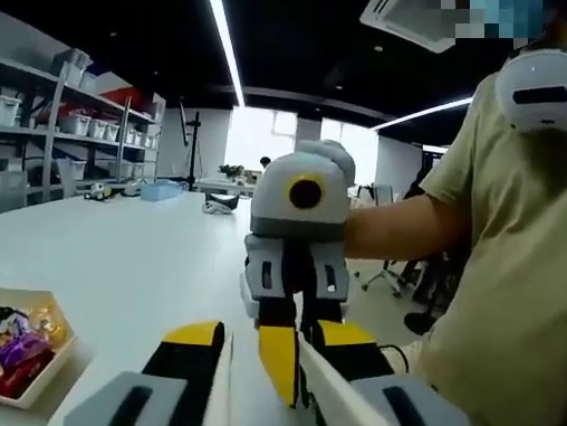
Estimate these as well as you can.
the surface at (397,360) z distance from camera = 27 centimeters.
deeper object, the white worktop located at (115,253) vs the surface at (309,416) = The white worktop located at (115,253).
camera range to the surface at (441,143) = 453 centimeters.
depth order the surface at (276,362) vs the surface at (335,130) - farther = The surface at (335,130).
the surface at (307,243) range from camera = 18 centimeters.
